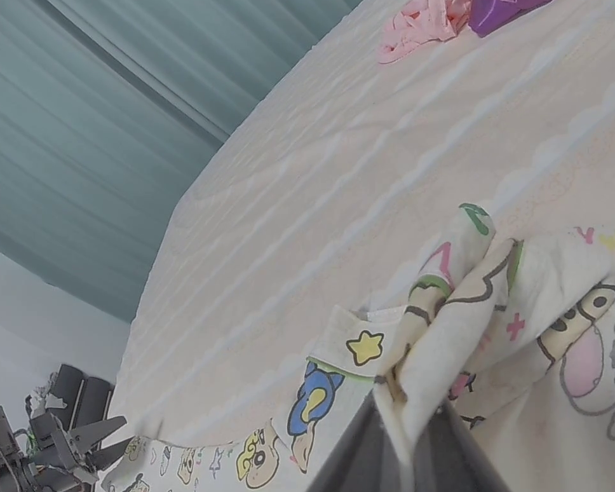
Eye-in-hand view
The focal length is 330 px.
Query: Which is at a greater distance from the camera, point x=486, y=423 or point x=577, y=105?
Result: Point x=577, y=105.
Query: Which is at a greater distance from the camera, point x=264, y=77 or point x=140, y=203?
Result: Point x=140, y=203.
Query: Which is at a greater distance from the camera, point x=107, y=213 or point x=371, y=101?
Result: Point x=107, y=213.
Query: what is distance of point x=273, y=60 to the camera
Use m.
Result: 1.36 meters.
